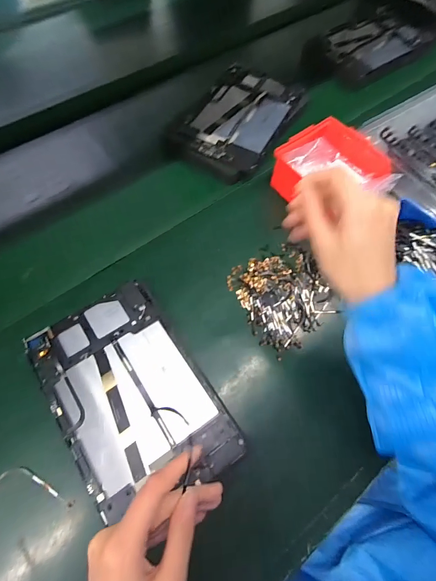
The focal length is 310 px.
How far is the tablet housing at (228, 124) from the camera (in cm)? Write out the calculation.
Opposite edges: (268, 75), (199, 166)
True size ≈ 20.0 cm
Size in the image = √((268 − 199)² + (166 − 75)²) = 114 px
Depth = focal length × true size ÷ size in the image = 310 × 20.0 ÷ 114 = 54.4 cm
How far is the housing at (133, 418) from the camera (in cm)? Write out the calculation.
Opposite edges: (105, 296), (203, 483)
True size ≈ 23.3 cm
Size in the image = √((203 − 105)² + (483 − 296)²) = 211 px
Depth = focal length × true size ÷ size in the image = 310 × 23.3 ÷ 211 = 34.2 cm
